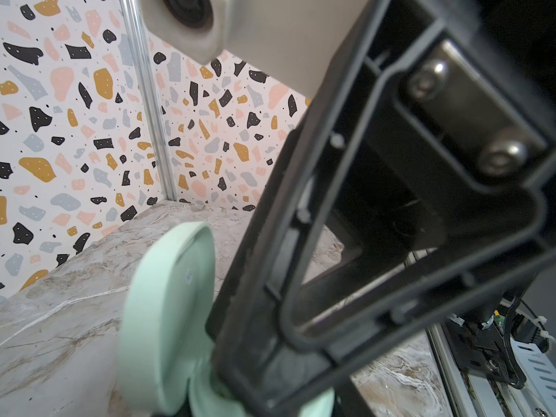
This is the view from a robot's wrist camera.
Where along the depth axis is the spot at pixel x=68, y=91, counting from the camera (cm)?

48.5 centimeters

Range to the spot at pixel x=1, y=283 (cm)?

39.2 centimeters

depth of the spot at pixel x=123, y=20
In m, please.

0.595 meters

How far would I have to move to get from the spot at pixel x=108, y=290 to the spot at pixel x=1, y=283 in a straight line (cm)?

20.4 centimeters

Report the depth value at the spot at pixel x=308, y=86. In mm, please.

108 millimeters

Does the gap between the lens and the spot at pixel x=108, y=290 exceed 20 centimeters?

yes

